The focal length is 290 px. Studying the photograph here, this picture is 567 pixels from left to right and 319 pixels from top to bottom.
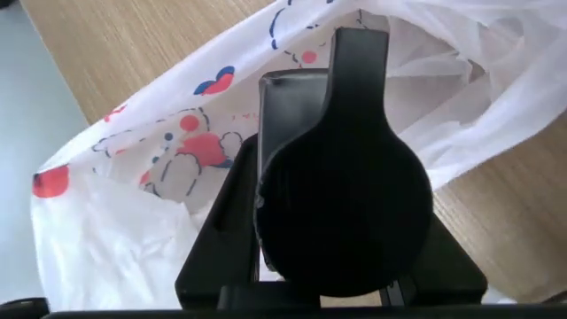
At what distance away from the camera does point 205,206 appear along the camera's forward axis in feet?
0.818

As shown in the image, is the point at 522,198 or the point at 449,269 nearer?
the point at 449,269

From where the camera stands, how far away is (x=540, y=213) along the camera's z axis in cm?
21.8

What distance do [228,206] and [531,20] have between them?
195mm

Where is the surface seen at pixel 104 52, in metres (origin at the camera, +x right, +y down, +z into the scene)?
(-0.189, -0.111, 0.303)

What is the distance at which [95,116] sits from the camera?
0.954 feet

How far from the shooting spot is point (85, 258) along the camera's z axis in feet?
0.621

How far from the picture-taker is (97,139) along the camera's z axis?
0.187 metres

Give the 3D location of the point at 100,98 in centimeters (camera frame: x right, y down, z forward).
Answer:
(-18.6, -6.1, 29.3)

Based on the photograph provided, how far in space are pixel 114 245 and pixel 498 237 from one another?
0.924 ft

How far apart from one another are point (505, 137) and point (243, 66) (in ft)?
0.493

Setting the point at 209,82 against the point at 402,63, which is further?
the point at 402,63

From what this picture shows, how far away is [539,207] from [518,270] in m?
0.050

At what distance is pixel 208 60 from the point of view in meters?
0.177

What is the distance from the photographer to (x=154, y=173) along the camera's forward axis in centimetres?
24.6

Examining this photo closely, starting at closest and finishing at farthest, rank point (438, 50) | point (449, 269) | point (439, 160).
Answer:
point (449, 269) → point (439, 160) → point (438, 50)

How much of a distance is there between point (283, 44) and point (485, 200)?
19.5 centimetres

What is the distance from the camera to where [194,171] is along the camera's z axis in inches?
10.22

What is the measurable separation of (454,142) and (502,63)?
0.068 meters

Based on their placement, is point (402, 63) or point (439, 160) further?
point (402, 63)

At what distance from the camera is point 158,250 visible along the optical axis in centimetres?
21.4

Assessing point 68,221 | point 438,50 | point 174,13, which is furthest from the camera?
point 174,13

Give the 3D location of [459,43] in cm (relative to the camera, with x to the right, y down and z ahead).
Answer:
(11.8, -7.7, 19.3)
